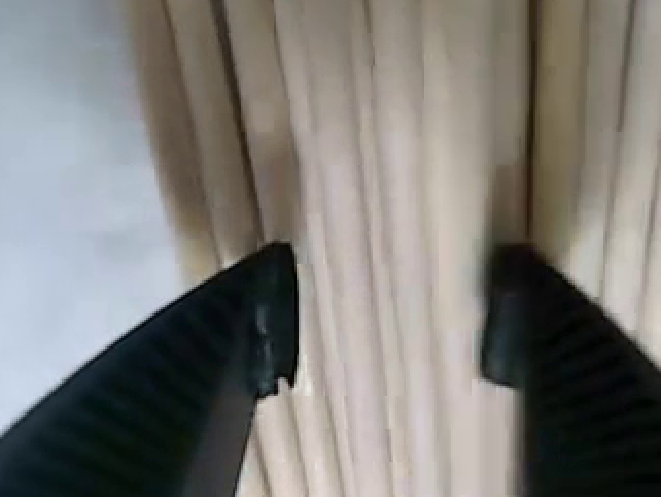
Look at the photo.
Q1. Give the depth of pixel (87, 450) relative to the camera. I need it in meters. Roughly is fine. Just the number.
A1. 0.10

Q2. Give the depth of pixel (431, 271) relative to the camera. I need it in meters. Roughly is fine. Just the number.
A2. 0.14

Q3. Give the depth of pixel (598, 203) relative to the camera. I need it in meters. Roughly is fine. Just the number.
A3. 0.13

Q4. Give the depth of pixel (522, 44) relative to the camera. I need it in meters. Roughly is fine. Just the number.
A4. 0.12

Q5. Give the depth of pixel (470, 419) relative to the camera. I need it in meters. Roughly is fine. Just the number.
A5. 0.16

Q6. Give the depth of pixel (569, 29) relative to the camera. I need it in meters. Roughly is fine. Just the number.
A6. 0.12

